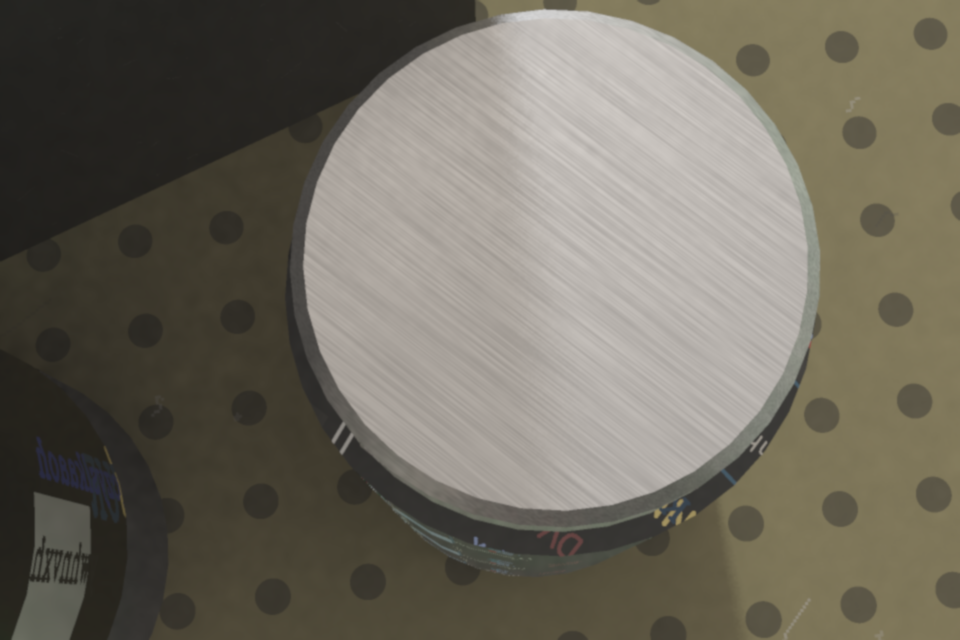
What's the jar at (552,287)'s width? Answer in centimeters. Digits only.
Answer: 7.4
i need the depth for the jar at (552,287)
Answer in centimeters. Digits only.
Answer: 20.3
